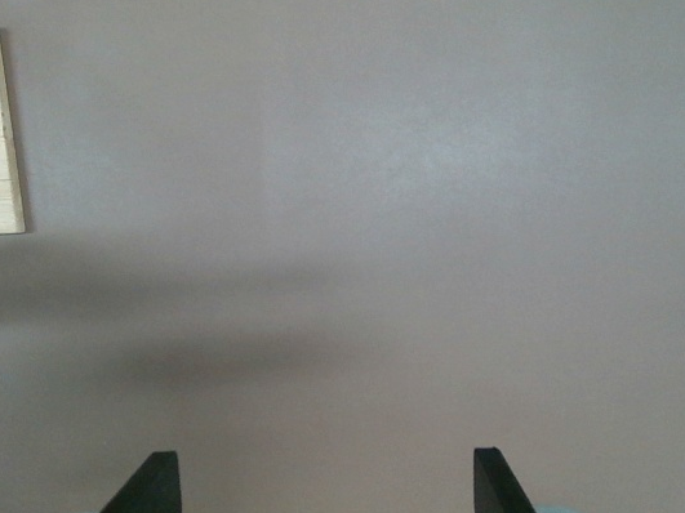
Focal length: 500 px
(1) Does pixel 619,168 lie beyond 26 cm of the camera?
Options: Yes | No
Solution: Yes
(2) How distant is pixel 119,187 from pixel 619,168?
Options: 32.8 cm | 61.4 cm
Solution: 61.4 cm
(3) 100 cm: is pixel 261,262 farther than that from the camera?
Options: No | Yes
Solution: No
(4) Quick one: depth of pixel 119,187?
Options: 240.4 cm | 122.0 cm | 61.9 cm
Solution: 61.9 cm
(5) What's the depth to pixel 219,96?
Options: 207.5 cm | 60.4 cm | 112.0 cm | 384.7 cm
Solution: 60.4 cm
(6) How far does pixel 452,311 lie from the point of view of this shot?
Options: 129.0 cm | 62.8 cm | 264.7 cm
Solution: 62.8 cm
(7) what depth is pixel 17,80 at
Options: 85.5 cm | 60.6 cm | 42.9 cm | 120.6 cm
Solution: 60.6 cm
